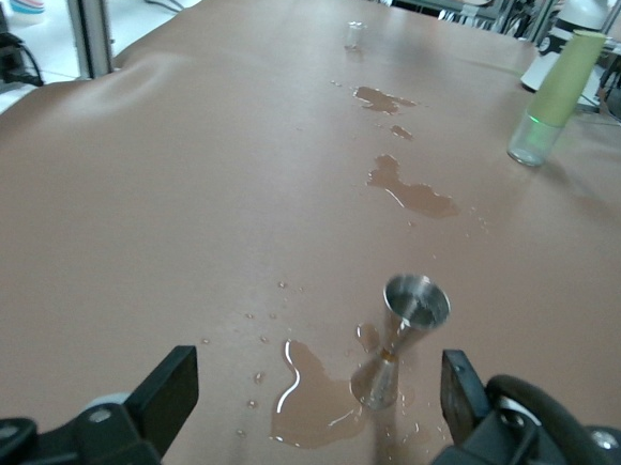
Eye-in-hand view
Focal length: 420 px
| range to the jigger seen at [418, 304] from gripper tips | 15.1 cm. |
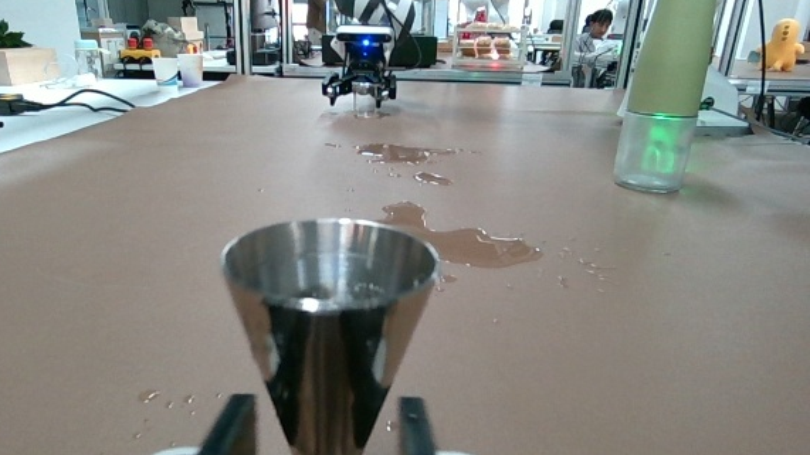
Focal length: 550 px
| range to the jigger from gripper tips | 6.8 cm. |
